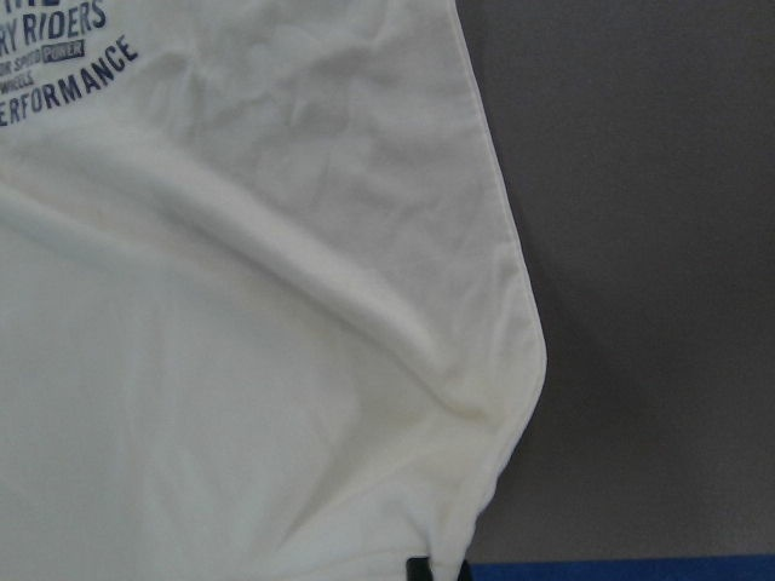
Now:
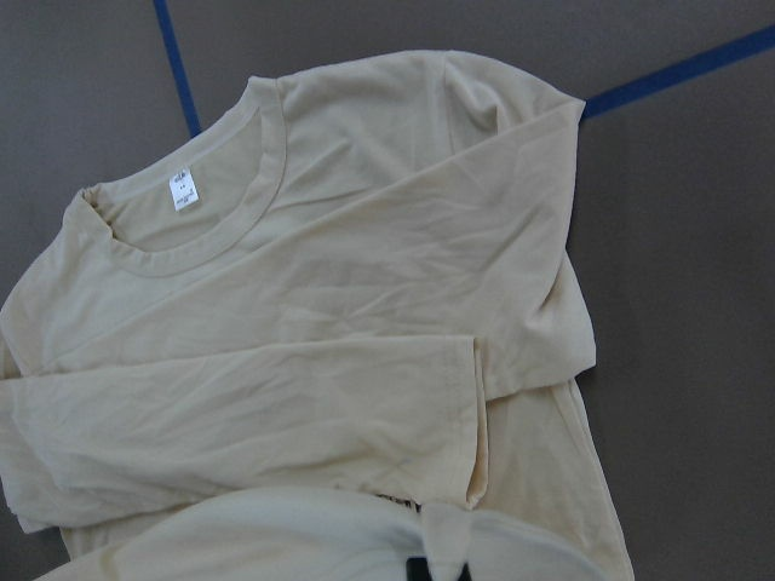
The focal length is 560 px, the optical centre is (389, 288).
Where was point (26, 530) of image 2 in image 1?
out of view
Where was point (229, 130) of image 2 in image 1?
out of view
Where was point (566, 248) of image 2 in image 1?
out of view
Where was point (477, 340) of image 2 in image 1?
out of view
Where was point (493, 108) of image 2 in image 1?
out of view
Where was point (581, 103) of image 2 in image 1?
out of view
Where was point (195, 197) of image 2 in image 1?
out of view
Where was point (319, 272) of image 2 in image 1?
out of view
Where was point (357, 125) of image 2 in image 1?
out of view
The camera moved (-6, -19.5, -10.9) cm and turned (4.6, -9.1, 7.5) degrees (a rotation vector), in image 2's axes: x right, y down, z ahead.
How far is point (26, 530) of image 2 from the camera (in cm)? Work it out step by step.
Match in image 1: out of view, so can't triangulate
Estimated depth ≈ 45.5 cm
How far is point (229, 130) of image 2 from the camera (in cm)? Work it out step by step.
Match in image 1: out of view, so can't triangulate
Estimated depth ≈ 38.0 cm
